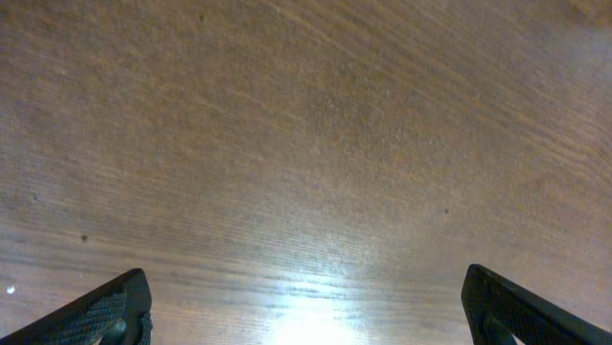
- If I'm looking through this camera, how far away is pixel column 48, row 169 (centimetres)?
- about 15.6 cm
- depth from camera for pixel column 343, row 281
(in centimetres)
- about 22.7 cm
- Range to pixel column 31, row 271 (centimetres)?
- about 16.4 cm
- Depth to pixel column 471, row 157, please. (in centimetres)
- about 23.5 cm
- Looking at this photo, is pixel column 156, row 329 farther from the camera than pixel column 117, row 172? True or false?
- true
